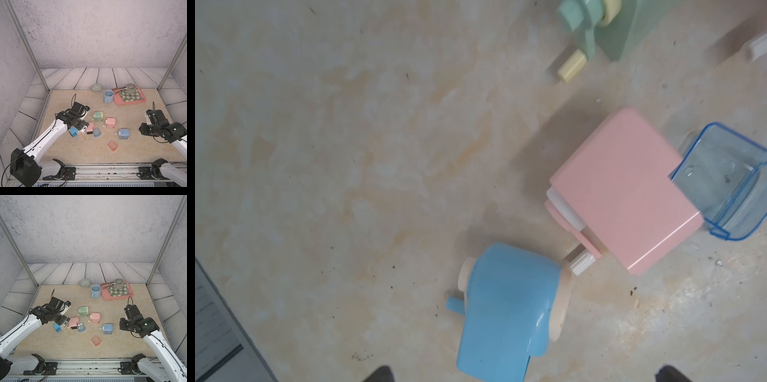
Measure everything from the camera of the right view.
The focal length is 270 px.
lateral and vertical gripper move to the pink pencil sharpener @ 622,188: 5.8 centimetres to the right / 3.7 centimetres up.
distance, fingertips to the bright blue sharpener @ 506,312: 7.8 centimetres.
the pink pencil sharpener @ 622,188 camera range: 14.8 centimetres.
